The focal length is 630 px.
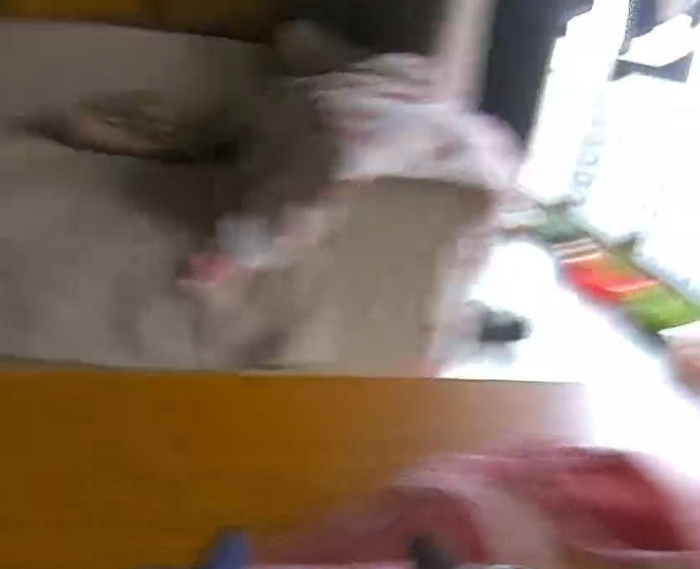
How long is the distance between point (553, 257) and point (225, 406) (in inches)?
112.54

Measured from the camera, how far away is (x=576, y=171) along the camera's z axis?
341.5 centimetres

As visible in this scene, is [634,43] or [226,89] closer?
[226,89]

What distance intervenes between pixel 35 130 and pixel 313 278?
79.2 centimetres

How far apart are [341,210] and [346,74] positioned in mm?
226

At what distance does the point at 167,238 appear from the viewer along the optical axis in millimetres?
867

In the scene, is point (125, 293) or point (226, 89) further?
point (226, 89)

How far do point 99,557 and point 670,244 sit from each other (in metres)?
2.958

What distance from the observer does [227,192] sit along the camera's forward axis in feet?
3.140

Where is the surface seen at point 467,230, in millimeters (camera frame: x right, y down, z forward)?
(180, -86, 961)

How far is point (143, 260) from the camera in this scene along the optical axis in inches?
33.18

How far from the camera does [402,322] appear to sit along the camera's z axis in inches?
38.78

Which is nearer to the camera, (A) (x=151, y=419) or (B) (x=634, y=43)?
(A) (x=151, y=419)

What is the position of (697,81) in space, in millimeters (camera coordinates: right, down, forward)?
(1582, -995, 2492)

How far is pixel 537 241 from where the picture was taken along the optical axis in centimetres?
325.4

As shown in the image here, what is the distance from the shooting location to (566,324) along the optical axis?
2.186 metres

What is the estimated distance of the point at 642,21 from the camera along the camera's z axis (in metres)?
2.462
